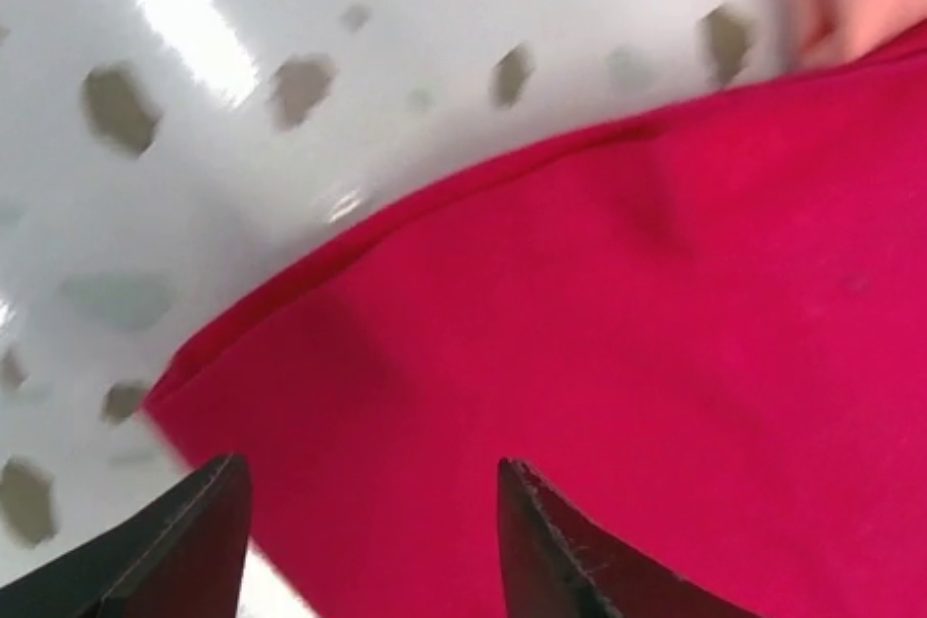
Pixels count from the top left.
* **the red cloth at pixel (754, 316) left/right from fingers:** 4.0 inches to the right
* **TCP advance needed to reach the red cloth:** 2.7 inches
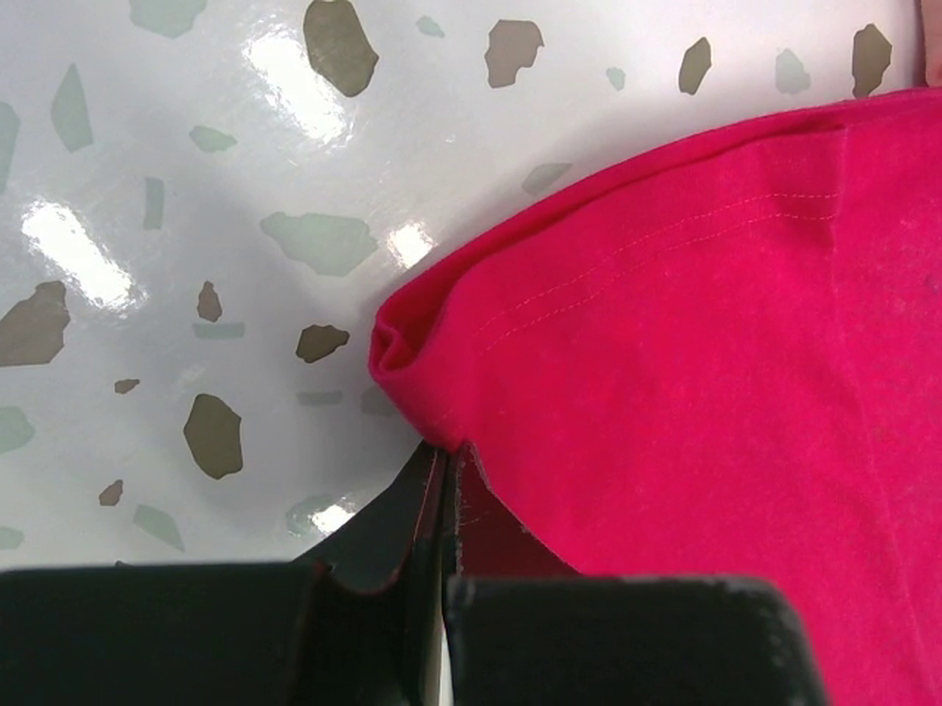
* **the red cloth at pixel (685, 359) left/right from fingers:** 2.6 inches to the right
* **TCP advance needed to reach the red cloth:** 1.1 inches
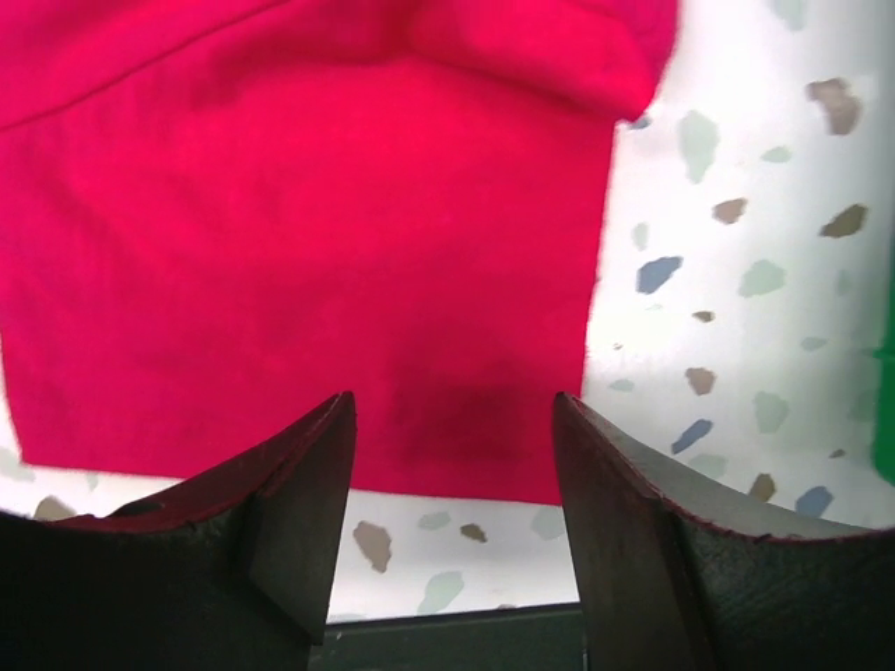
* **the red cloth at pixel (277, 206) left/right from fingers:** 2.1 inches to the left
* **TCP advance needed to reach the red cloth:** 2.3 inches
